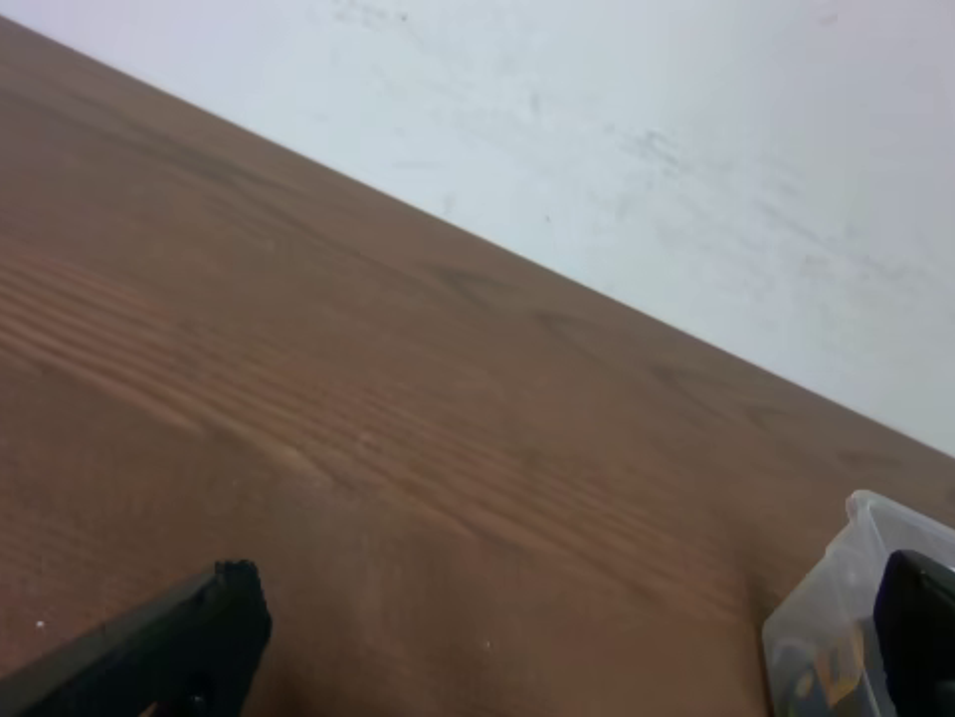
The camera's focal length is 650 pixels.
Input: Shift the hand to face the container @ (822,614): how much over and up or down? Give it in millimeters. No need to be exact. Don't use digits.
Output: one hundred twenty-eight millimetres right / one hundred seventy-two millimetres down
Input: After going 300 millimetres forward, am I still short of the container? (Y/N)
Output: N
